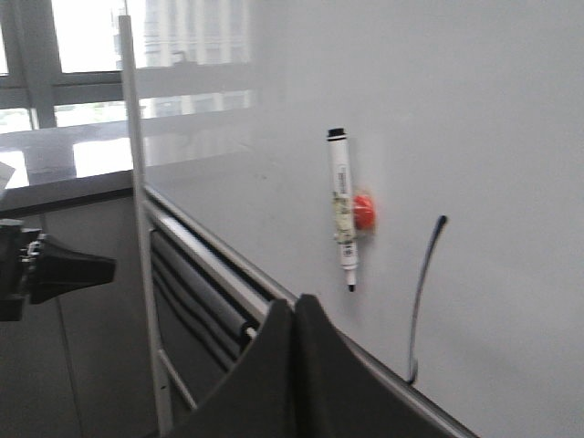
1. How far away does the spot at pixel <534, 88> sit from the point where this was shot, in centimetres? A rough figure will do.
About 24 cm.
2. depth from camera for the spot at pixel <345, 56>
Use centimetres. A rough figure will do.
35 cm from the camera.
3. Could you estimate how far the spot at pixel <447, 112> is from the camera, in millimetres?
It's 282 mm away.
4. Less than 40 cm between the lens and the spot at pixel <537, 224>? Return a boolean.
true
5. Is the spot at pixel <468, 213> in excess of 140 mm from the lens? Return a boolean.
true
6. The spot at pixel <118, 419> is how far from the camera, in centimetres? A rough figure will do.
I'd estimate 111 cm.
